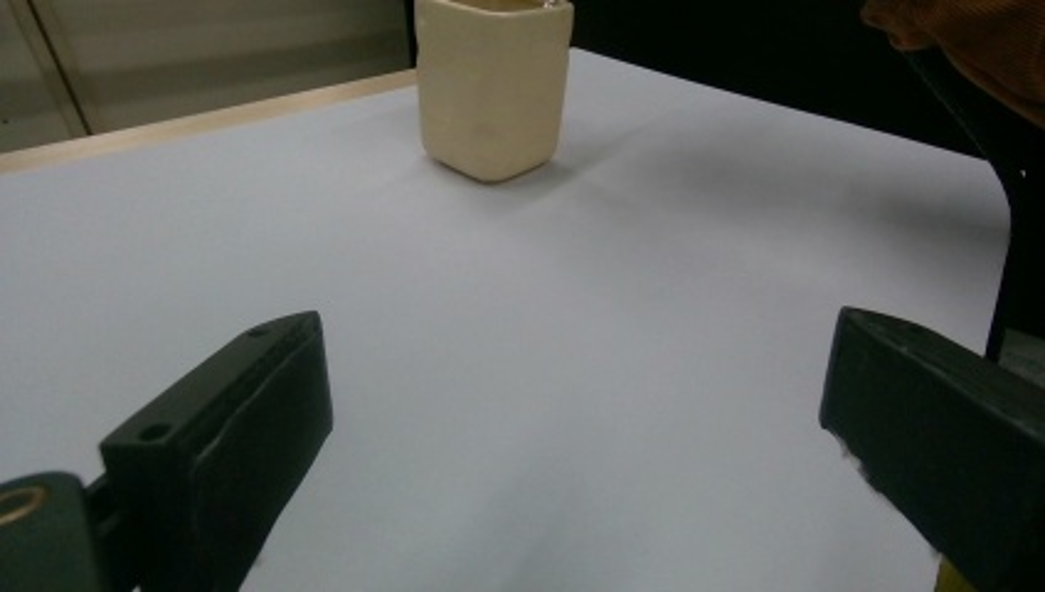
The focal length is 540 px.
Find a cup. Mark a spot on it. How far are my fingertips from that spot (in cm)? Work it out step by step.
Where the fingertips would meet: pixel (568, 331), depth: about 11.4 cm
Cup: pixel (494, 87), depth: about 33.0 cm
Ahead = object depth - fingertip depth = 33.0 - 11.4 = 21.6 cm
Right of the fingertips: about -2.8 cm
Down from the fingertips: about -13.6 cm
Distance = sqrt(ahead^2 + right^2 + down^2) = sqrt(21.6^2 + (-2.8)^2 + (-13.6)^2) = 25.7 cm
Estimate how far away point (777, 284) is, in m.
0.306
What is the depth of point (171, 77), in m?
1.306
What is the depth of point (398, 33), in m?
1.744
